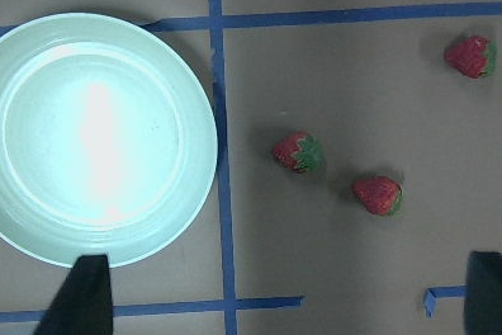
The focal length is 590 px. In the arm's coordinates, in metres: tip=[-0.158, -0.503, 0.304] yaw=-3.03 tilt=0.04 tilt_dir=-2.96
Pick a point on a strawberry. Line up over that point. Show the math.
Strawberry: at (472, 57)
Going straight down, the gripper lands at: (251, 95)
Gap right in the image ≈ 0.162 m
Gap up in the image ≈ 0.028 m
Image right, in the arm's axes = (cos(yaw), sin(yaw)) = (cos(-3.03), sin(-3.03)) = (-0.994, -0.111)
Image up, in the arm's axes = (-sin(yaw), cos(yaw)) = (0.111, -0.994)
Move = gap right × image right + gap up × image up = 0.162 × (-0.994, -0.111) + 0.028 × (0.111, -0.994) = (-0.158, -0.046) m
New position = tip + move = (-0.158, -0.503) + (-0.158, -0.046) = (-0.316, -0.549) m
Distance to move = √((-0.158)² + (-0.046)²) = 0.165 m
Lined up before moving (within 0.02 m)? 0.165 ≥ 0.02, so no
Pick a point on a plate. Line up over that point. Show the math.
Plate: at (86, 137)
Going straight down, the gripper lands at: (251, 95)
Gap right in the image ≈ -0.128 m
Gap up in the image ≈ -0.030 m
Image right, in the arm's axes = (cos(yaw), sin(yaw)) = (cos(-3.03), sin(-3.03)) = (-0.994, -0.111)
Image up, in the arm's axes = (-sin(yaw), cos(yaw)) = (0.111, -0.994)
Move = gap right × image right + gap up × image up = -0.128 × (-0.994, -0.111) + (-0.030) × (0.111, -0.994) = (0.124, 0.044) m
New position = tip + move = (-0.158, -0.503) + (0.124, 0.044) = (-0.034, -0.459) m
Distance to move = √(0.124² + 0.044²) = 0.132 m
Lined up before moving (within 0.02 m)? 0.132 ≥ 0.02, so no
